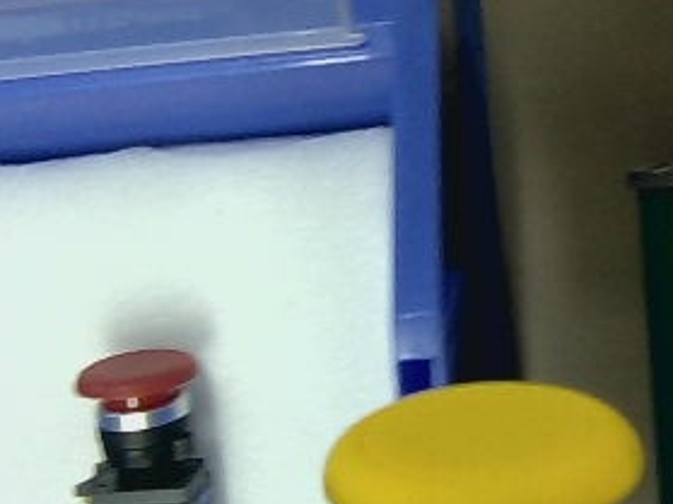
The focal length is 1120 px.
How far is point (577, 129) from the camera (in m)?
0.39
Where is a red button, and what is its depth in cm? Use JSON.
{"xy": [133, 382], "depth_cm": 34.2}
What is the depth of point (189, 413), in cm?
36.0
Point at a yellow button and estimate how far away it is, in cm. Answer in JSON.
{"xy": [459, 471], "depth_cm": 14.0}
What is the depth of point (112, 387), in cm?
34.1
